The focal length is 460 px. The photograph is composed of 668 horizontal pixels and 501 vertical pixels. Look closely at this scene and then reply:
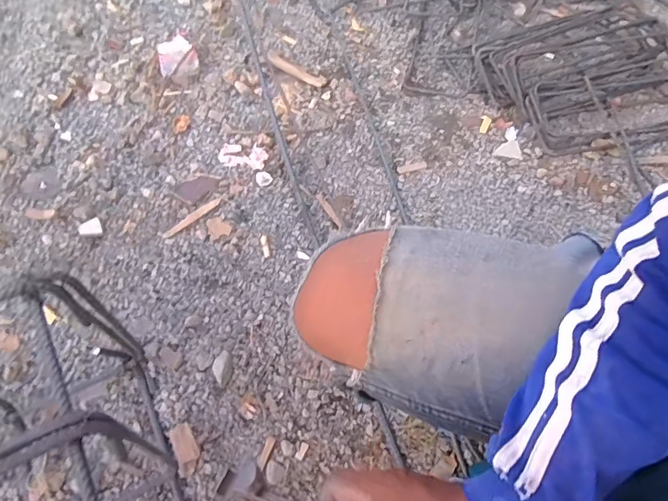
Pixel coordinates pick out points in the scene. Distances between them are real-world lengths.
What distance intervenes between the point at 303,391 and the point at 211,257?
0.263m

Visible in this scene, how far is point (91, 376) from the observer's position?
0.646m

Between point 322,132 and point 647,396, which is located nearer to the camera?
point 647,396

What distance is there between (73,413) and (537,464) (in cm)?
33.6

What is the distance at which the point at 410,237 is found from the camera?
0.382 m

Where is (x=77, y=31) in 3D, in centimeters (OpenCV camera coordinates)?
(-56.2, -48.1, 101.9)

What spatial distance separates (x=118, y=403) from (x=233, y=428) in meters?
0.160

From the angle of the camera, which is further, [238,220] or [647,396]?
[238,220]

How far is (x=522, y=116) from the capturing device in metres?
0.872

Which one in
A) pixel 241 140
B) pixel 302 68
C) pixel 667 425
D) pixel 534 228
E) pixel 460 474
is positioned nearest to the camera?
pixel 667 425

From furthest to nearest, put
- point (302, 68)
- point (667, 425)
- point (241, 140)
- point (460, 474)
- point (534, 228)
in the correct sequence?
point (302, 68) > point (241, 140) > point (534, 228) > point (460, 474) > point (667, 425)

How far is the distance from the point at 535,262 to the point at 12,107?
1001 mm

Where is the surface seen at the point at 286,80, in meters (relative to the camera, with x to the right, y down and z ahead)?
(-0.097, -0.342, 0.935)

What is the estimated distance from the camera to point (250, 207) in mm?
782

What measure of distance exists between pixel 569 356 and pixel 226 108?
0.782 meters

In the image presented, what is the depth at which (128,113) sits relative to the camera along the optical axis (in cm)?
90.3

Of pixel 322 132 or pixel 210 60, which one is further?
pixel 210 60

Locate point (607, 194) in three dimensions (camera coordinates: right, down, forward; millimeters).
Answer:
(463, -95, 785)

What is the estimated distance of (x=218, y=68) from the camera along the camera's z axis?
0.954 metres

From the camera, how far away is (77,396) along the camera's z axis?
620mm

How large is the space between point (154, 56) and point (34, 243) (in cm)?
46.6

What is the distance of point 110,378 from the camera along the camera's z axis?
0.638m

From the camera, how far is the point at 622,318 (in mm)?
279
